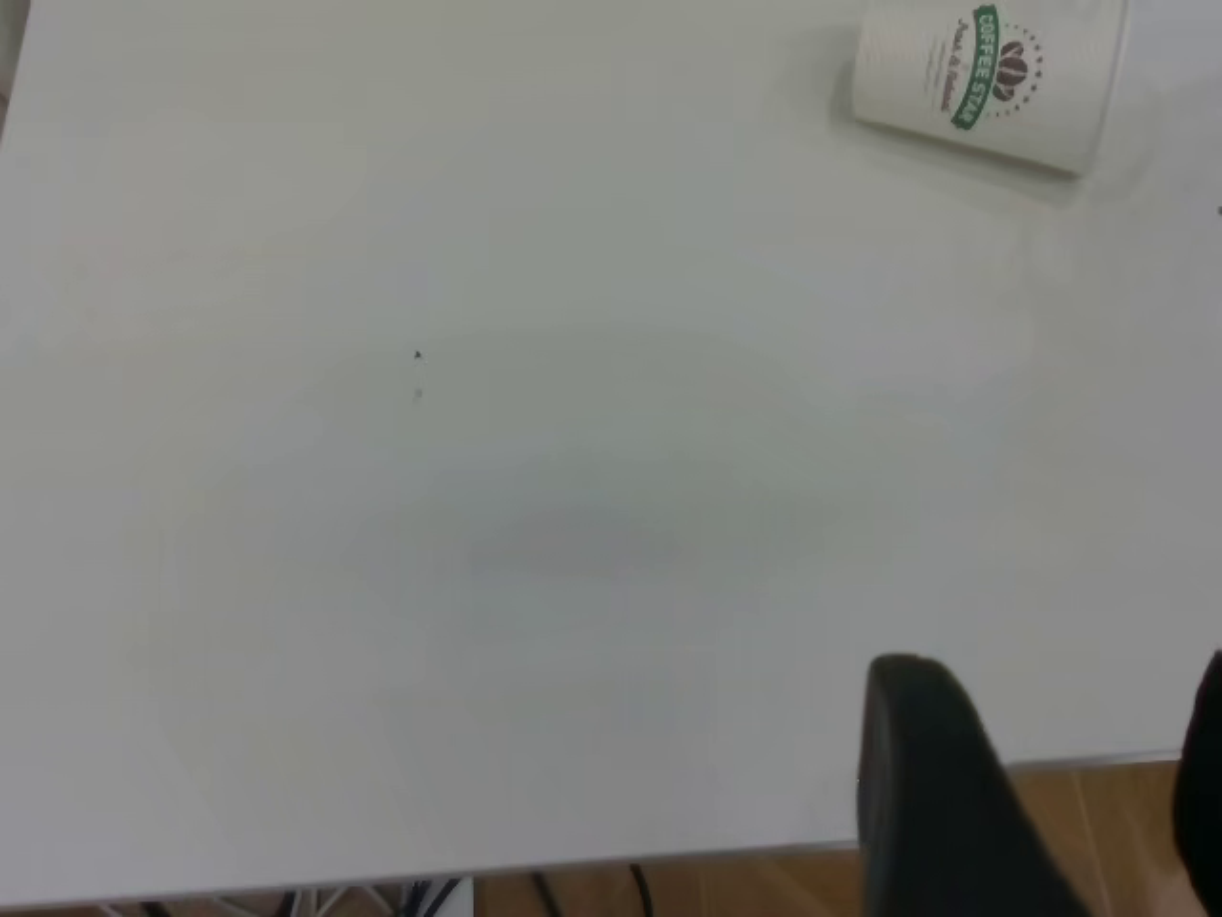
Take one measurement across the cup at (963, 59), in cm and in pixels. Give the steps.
True span ≈ 12.0 cm
Edges: (860, 39), (1112, 89)
Span in the image = √((1112 - 860)² + (89 - 39)²) = 257 px
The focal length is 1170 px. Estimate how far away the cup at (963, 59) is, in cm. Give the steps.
Depth = focal length · true span / span in the image = 1170 · 12.0 / 257 = 54.6 cm
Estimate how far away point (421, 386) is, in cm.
55.0
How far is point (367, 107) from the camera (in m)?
0.625
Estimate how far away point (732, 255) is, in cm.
58.0
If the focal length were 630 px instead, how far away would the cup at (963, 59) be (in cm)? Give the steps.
Depth = focal length · true span / span in the image = 630 · 12.0 / 257 = 29.4 cm
